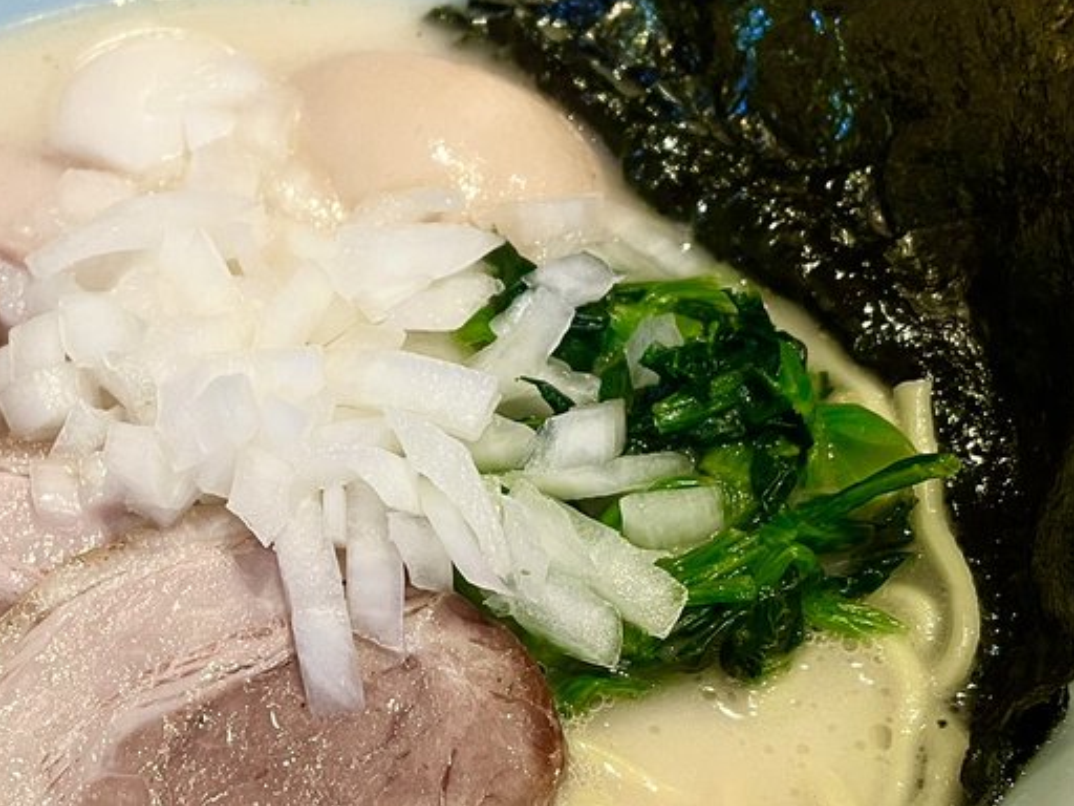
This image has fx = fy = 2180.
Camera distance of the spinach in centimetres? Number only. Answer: 27.7
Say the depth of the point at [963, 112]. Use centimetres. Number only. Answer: 28.8
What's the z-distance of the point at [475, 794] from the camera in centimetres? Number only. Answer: 25.3
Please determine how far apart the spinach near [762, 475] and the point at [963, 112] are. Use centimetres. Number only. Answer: 5.8
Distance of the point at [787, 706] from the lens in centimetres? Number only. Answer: 27.4
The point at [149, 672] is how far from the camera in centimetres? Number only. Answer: 25.1
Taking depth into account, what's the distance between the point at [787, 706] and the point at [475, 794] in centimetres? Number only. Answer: 4.8
